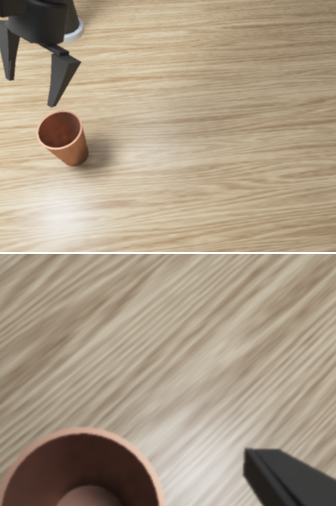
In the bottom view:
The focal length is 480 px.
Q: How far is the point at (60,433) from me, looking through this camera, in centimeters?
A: 23.9 centimeters
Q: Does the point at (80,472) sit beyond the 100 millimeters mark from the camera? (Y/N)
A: Y
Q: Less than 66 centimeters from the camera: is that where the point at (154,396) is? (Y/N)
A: Y
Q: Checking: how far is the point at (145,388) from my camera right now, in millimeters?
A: 369 millimeters
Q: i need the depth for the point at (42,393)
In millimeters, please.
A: 358 millimeters
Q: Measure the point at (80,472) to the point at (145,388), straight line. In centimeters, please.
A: 9.1 centimeters
